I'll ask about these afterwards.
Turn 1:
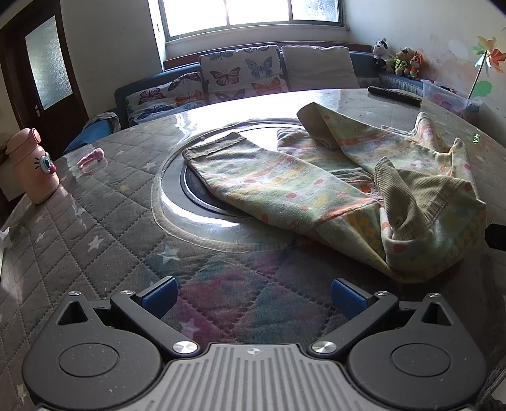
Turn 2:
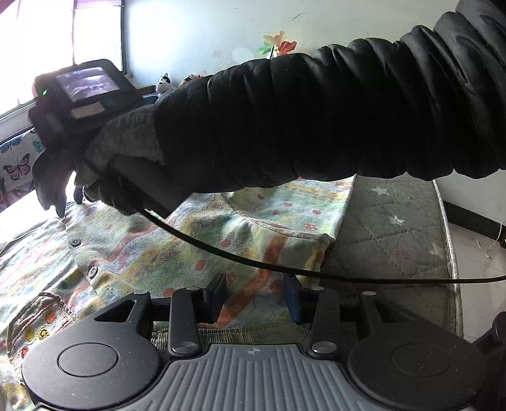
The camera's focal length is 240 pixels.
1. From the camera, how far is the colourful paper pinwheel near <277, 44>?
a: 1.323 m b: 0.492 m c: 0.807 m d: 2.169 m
a: 1.323 m
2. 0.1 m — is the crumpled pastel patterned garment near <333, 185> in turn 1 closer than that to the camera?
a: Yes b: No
b: No
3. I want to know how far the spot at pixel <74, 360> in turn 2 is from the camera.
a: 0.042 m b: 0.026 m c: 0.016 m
a: 0.042 m
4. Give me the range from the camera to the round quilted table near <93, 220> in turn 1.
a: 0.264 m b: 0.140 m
a: 0.264 m
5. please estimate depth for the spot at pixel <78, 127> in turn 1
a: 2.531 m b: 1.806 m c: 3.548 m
b: 1.806 m
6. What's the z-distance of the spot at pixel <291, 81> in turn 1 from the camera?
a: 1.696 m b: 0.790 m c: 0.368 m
a: 1.696 m
